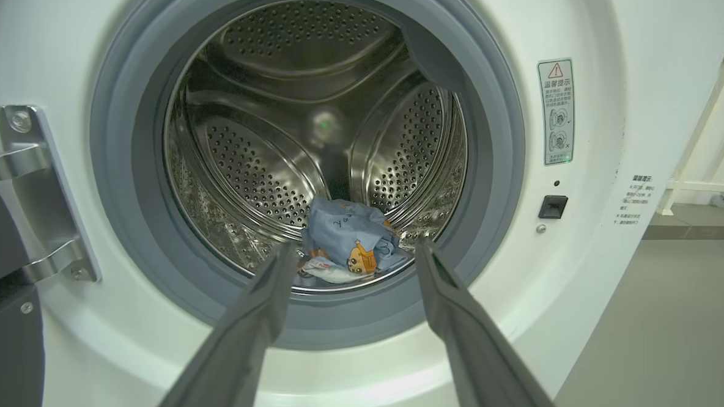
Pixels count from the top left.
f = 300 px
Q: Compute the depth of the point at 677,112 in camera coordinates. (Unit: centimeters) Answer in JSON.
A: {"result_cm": 20.7}
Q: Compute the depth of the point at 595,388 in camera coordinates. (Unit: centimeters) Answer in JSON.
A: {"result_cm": 58.4}
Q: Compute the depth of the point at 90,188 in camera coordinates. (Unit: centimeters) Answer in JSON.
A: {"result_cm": 19.7}
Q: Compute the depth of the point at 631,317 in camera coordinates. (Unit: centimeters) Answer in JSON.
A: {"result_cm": 76.7}
